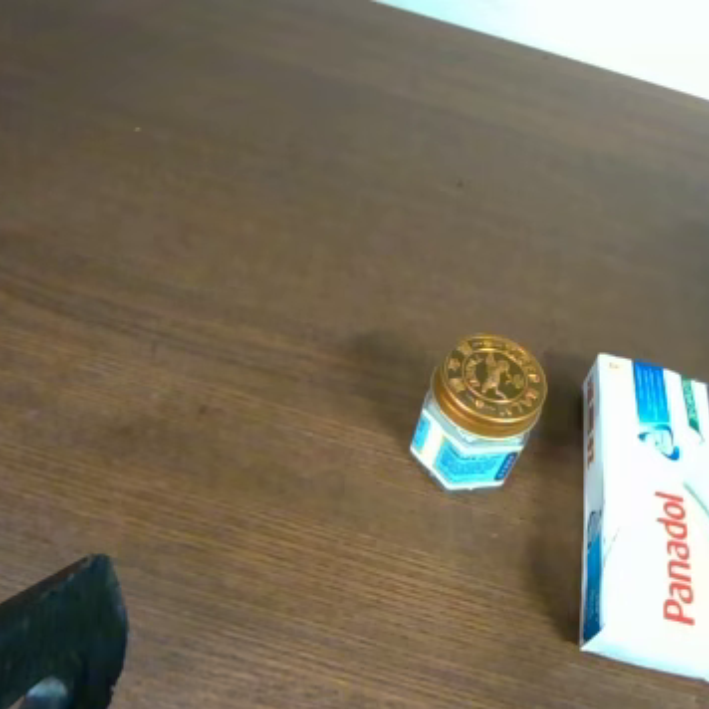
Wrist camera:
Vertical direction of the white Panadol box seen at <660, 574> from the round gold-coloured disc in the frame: down
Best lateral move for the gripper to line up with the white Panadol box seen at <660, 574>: right.
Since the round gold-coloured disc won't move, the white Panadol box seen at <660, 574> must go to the left in the image to meet it.
